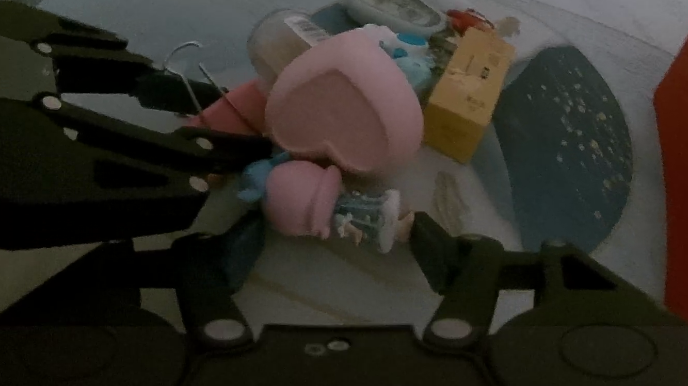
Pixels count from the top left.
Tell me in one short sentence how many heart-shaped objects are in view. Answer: There is one heart-shaped object in view.
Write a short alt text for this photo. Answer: A black robotic gripper reaches toward a small doll lying beside a pile of assorted objects.
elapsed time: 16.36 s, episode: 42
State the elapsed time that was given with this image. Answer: 16.36 s
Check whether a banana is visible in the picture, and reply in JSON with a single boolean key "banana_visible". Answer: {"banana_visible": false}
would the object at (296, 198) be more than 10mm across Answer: yes
